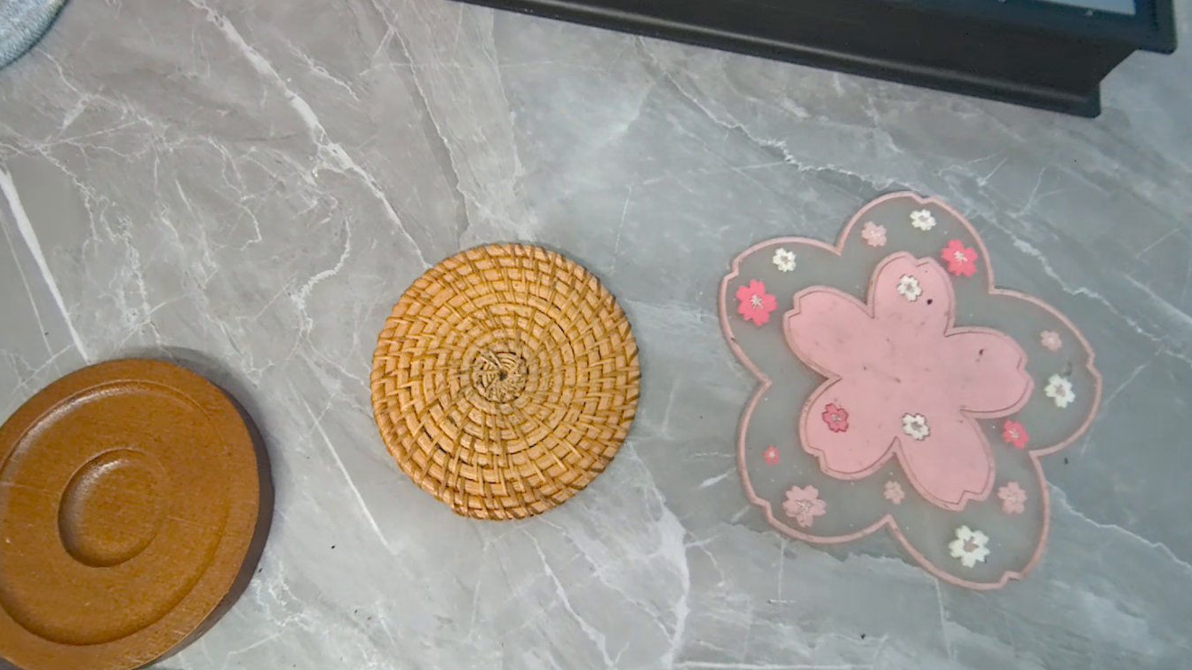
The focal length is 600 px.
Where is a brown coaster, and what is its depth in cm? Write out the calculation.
Pixel: (115, 507)
Edge pixels: (22, 406), (196, 633)
Apparent size = √((196 - 22)² + (633 - 406)²) = 286 px
True size ≈ 11.0 cm
Distance from the camera = focal length × true size / apparent size = 600 × 11.0 / 286 = 23.1 cm
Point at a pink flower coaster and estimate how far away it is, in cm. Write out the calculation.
Pixel: (927, 378)
Edge pixels: (724, 327), (1083, 431)
Apparent size = √((1083 - 724)² + (431 - 327)²) = 374 px
True size ≈ 14.8 cm
Distance from the camera = focal length × true size / apparent size = 600 × 14.8 / 374 = 23.7 cm
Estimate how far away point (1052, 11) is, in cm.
24.9
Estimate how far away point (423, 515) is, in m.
0.23
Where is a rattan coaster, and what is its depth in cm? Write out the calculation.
Pixel: (506, 355)
Edge pixels: (409, 475), (600, 284)
Apparent size = √((600 - 409)² + (475 - 284)²) = 270 px
True size ≈ 10.6 cm
Distance from the camera = focal length × true size / apparent size = 600 × 10.6 / 270 = 23.6 cm
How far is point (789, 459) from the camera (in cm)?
23.8
